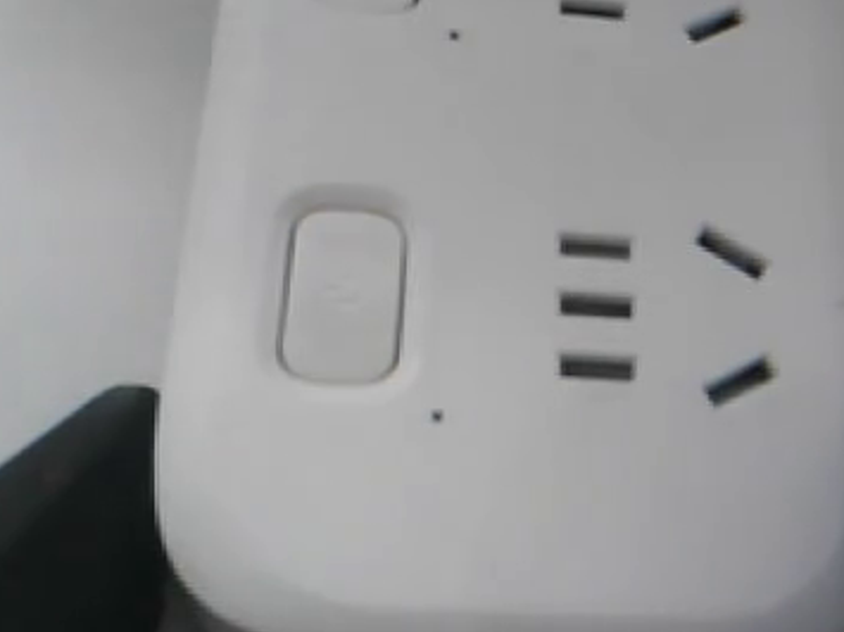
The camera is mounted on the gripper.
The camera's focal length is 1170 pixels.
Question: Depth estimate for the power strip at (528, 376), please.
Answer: Around 10.3 cm.

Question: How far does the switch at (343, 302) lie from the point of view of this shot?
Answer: Around 10.4 cm.

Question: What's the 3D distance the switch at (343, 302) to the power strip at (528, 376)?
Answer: Around 1.8 cm.

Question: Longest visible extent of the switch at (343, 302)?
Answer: Around 1.6 cm.

